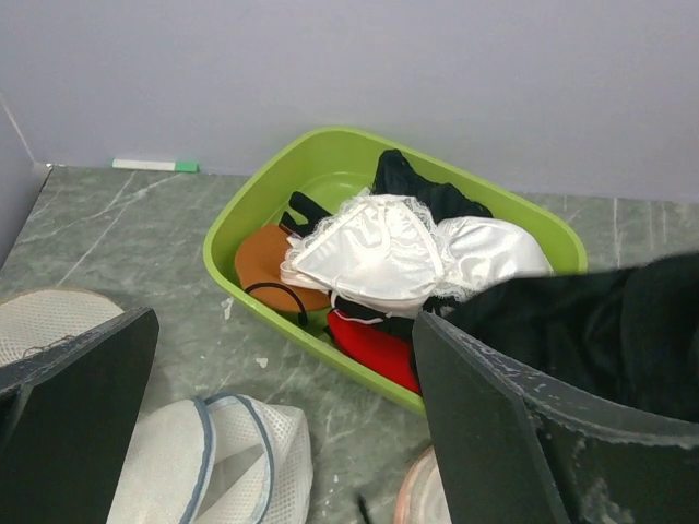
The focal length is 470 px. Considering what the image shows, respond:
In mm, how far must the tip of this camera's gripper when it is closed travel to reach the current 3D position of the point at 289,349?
363

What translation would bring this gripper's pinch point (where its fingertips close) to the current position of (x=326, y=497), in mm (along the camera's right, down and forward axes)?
(-1, 194, 273)

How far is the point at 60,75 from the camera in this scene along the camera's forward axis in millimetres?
533

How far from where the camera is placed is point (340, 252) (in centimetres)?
50.3

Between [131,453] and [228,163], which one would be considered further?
[228,163]

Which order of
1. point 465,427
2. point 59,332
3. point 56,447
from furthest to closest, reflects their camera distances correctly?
point 59,332 > point 465,427 > point 56,447

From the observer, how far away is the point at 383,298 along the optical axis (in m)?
0.452

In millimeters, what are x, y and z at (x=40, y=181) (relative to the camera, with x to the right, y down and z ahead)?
(-436, -114, 624)

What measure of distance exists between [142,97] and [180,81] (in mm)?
58

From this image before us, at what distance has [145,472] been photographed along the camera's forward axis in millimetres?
378

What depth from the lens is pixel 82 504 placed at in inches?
3.74

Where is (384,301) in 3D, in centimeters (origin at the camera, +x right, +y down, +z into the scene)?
(3.2, 3.8, 45.3)

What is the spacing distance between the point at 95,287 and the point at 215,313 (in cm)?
14.7

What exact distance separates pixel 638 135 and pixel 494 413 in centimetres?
63.6

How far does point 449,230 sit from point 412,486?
24.9cm

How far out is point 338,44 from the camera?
20.11 inches

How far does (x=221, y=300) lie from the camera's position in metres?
0.525

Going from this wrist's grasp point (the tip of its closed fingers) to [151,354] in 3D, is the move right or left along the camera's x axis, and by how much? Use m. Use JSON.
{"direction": "left", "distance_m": 0.041}

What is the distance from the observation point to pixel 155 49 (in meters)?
0.510

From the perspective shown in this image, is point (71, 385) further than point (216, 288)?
No

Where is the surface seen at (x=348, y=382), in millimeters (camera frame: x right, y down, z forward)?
(-2, 124, 486)

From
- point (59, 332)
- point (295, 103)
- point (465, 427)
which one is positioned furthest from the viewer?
point (295, 103)

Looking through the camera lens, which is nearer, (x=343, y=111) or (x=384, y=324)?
(x=384, y=324)

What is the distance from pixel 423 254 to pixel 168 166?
383mm

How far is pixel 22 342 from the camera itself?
376 millimetres

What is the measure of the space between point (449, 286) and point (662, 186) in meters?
0.405

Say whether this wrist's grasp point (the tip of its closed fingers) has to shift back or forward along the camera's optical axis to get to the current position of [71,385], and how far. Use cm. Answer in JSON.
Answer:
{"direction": "back", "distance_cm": 5.8}
